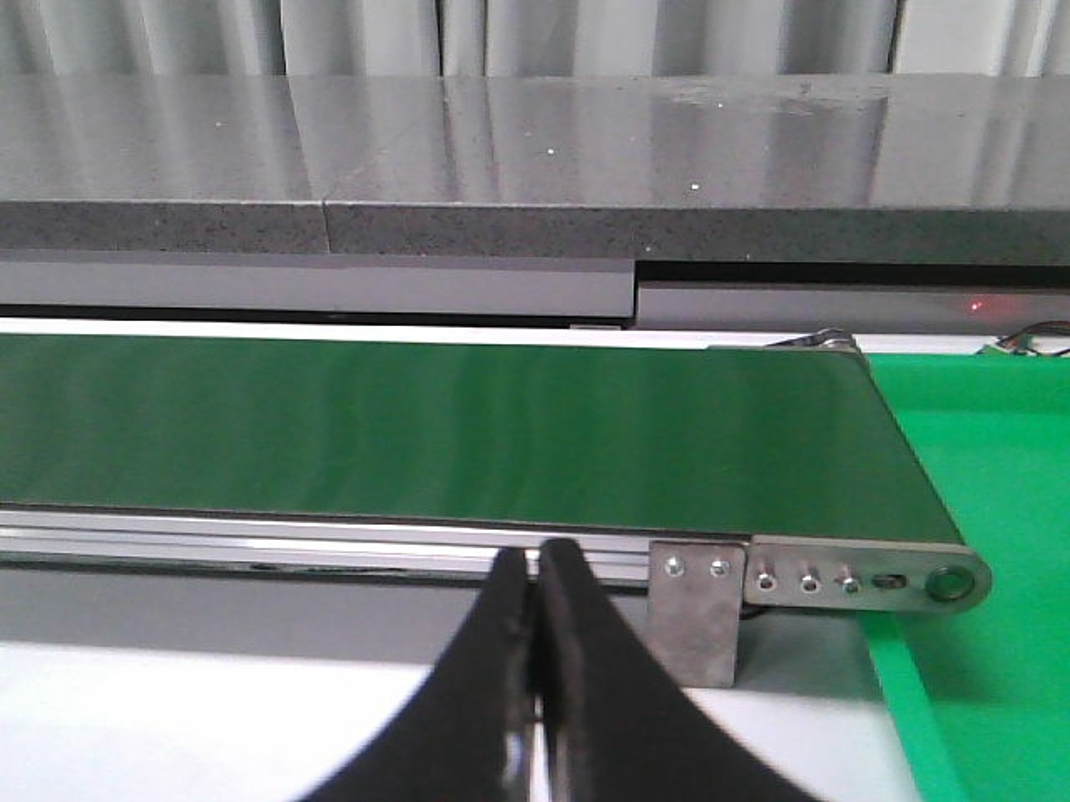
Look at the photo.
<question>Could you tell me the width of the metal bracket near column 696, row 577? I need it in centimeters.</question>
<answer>Close to 3.3 centimeters.</answer>
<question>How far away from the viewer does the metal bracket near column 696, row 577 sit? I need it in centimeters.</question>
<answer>It's roughly 29.6 centimeters from the lens.</answer>
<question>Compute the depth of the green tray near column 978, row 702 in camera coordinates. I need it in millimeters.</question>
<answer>About 307 millimeters from the camera.</answer>
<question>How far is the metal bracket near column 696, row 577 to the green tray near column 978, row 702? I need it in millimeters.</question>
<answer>approx 118 millimeters</answer>
